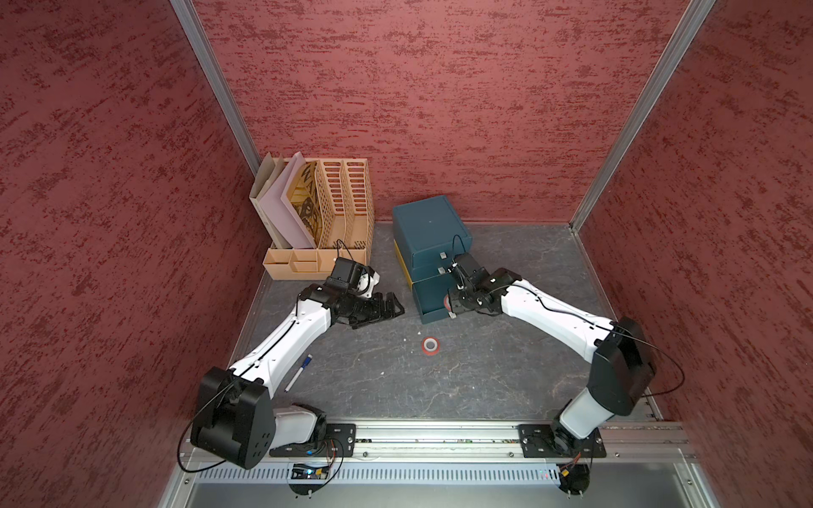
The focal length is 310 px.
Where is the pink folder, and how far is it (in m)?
(289, 234), 1.007 m
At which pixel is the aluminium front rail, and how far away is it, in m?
(379, 441), 0.765 m
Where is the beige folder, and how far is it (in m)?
(277, 241), 1.010 m
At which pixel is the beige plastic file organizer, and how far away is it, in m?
(340, 228), 1.195 m
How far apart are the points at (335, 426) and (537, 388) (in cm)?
54.3
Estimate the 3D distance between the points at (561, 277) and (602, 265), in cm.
17.6
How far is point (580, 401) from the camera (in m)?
0.573
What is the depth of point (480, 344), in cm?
91.9
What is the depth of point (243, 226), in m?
0.998
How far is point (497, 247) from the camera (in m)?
1.161
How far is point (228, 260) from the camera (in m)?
0.914
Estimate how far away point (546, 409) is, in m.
0.807
